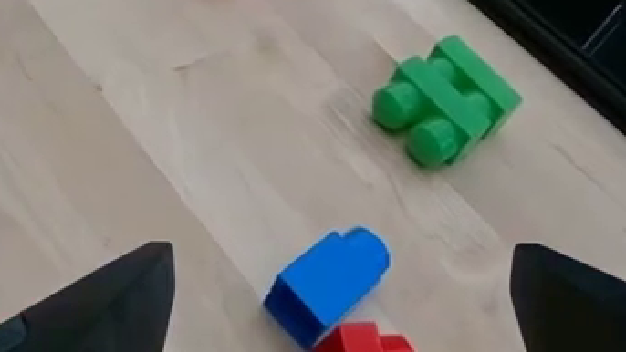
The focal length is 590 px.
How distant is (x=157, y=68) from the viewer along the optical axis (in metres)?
0.349

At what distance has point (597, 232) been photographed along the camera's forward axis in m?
0.373

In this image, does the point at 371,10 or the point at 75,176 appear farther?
the point at 371,10

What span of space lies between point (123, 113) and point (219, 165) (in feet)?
0.201

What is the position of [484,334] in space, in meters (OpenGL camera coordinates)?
(0.088, -0.082, -0.309)

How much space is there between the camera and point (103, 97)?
12.80 inches

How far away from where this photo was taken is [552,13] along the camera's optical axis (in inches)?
58.19

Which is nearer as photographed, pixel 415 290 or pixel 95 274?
pixel 95 274

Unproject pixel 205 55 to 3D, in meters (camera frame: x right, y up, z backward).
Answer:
(-0.068, 0.076, -0.366)

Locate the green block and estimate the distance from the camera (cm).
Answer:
(444, 101), 35.6 cm

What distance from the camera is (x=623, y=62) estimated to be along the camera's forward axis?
4.678 ft

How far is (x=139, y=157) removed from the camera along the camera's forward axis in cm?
30.9

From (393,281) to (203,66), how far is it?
0.564 ft

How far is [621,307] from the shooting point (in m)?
0.079

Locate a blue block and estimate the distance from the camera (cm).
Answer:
[327, 279], 26.4 cm

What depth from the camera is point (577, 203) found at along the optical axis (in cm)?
38.3

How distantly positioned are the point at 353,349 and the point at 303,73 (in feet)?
0.632

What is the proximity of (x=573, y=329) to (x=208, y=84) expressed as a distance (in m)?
0.294

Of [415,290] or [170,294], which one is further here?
[415,290]
